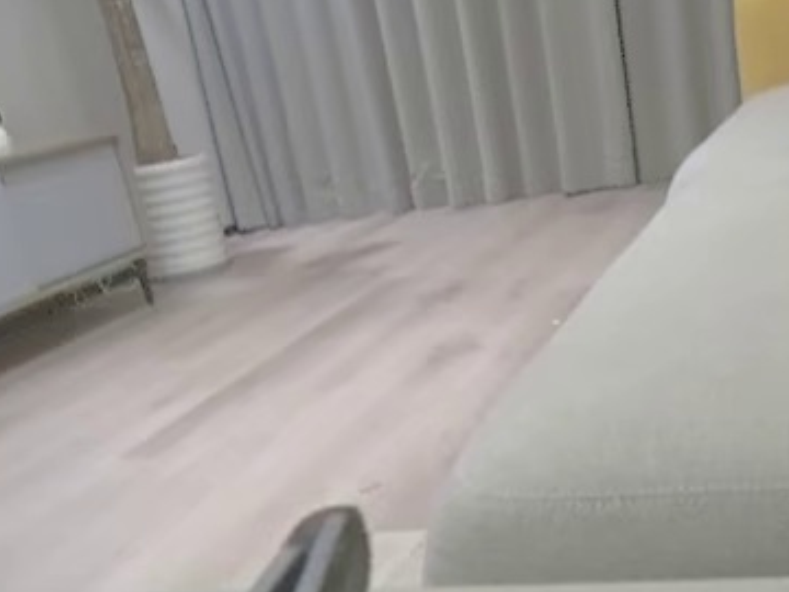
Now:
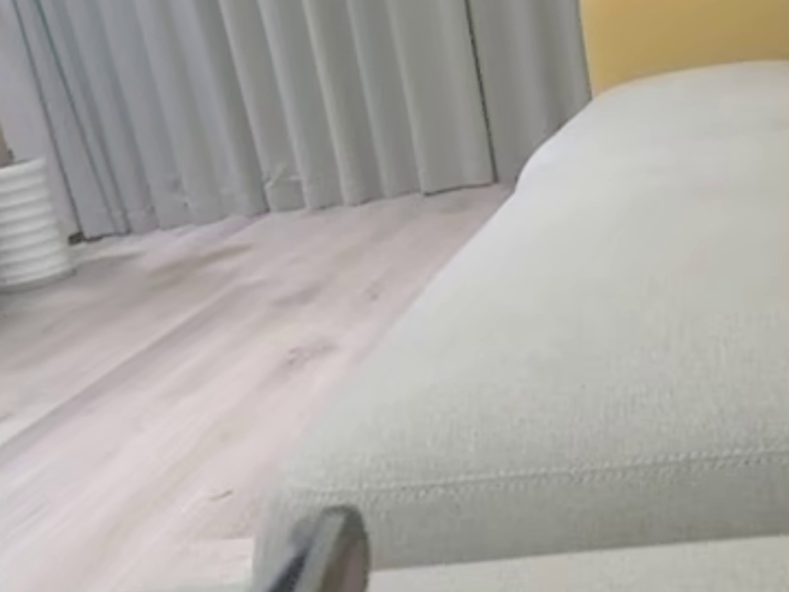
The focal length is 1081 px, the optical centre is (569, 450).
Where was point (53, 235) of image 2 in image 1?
[211, 227]
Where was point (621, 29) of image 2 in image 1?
[775, 31]
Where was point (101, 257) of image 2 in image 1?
[255, 249]
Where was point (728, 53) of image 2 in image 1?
out of view
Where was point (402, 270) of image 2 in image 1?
[544, 270]
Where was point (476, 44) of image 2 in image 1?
[624, 45]
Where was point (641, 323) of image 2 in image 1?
out of view
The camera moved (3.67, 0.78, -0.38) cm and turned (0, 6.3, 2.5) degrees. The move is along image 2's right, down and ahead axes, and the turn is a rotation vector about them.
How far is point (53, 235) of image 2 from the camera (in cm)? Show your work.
Match in image 1: (211, 227)
Lens distortion: small
Corrected for the turn = (211, 227) rotated by (0, -6.3, -2.5) degrees = (64, 236)
Shift in x = 64 − 53 = 11 px
Pixels from centre = 64 − 569 = -505 px
Depth = (focal length × move right − pixels from centre × move ahead) ÷ shift = (1081 × 3.67 − (-505) × (-0.38)) ÷ 11 = (3967.27 − 191.9) ÷ 11 = 3775.37 ÷ 11 = 343.2 cm
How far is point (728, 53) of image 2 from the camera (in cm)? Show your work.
Match in image 1: out of view, so can't triangulate
Depth ≈ 273.6 cm
